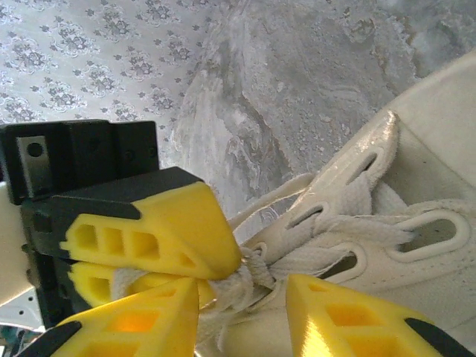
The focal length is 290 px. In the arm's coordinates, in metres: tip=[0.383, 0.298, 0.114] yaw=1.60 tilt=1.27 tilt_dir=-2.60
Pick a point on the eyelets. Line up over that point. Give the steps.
Eyelets: pixel (421, 251)
Where the gripper would land: (412, 305)
Gap right in the image ≈ 0.039 m
Gap up in the image ≈ 0.008 m
Image right, in the arm's axes = (cos(yaw), sin(yaw)) = (cos(1.60), sin(1.60)) = (-0.029, 1.000)
Image up, in the arm's axes = (-sin(yaw), cos(yaw)) = (-1.000, -0.029)
Move = gap right * image right + gap up * image up = 0.039 * (-0.029, 1.000) + 0.008 * (-1.000, -0.029) = (-0.009, 0.039) m
Goal = tip + move = (0.383, 0.298) + (-0.009, 0.039) = (0.374, 0.337) m
Distance to move = sqrt((-0.009)^2 + 0.039^2) = 0.040 m
Already lined up (within 0.02 m)? 0.040 >= 0.02, so no
